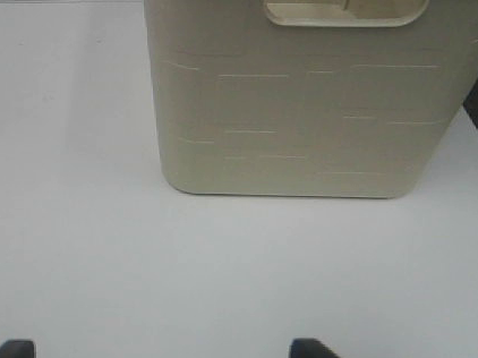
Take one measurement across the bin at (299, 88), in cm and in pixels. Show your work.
Physical size ~ 21.7 cm
Opposite edges: (154, 90), (469, 90)
Size in pixels = 469 - 154 = 315 px
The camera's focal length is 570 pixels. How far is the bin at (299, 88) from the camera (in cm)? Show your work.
Depth = focal length * physical size / size in pixels = 570 * 21.7 / 315 = 39.3 cm
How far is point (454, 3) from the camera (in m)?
0.33
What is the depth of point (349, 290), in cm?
42.9
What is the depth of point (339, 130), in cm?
41.9
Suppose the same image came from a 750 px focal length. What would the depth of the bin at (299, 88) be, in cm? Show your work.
Depth = focal length * physical size / size in pixels = 750 * 21.7 / 315 = 51.7 cm
